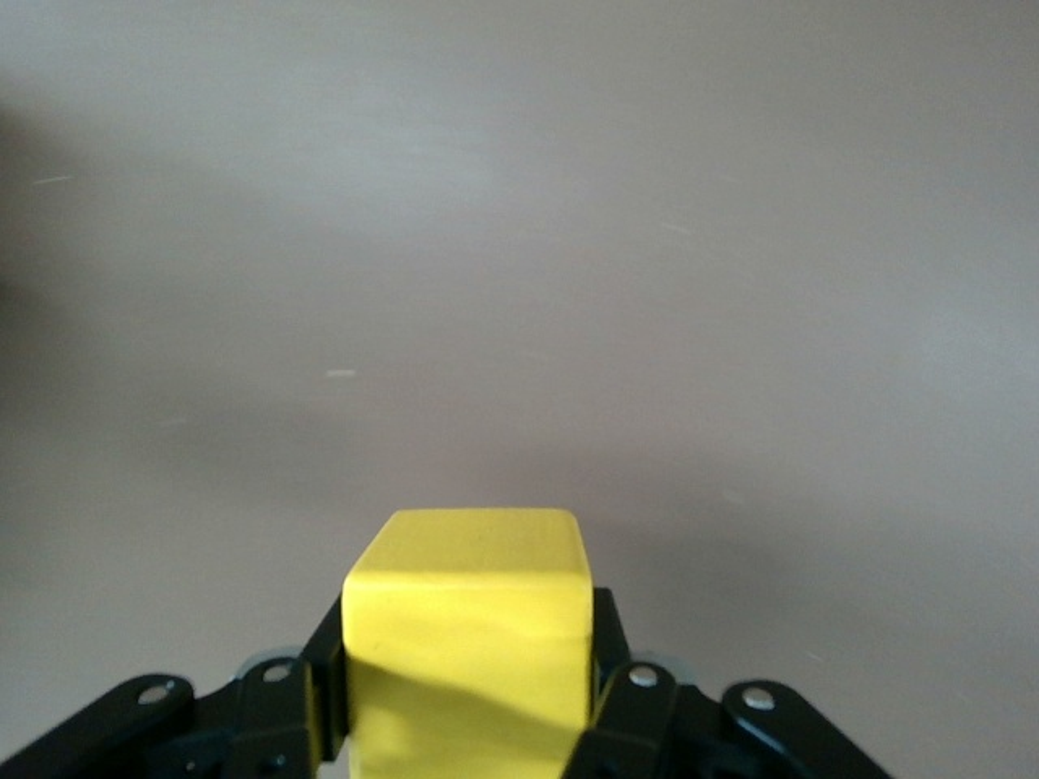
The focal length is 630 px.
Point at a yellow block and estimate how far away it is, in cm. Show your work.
Pixel: (466, 601)
Edges: (344, 643), (590, 643)
Apparent span = 590 − 344 = 246 px
Physical span ≈ 5.2 cm
Distance from the camera = focal length × physical span ÷ apparent span = 630 × 5.2 ÷ 246 = 13.3 cm
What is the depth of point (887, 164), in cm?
30.4
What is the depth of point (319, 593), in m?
0.36
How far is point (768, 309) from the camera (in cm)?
31.8
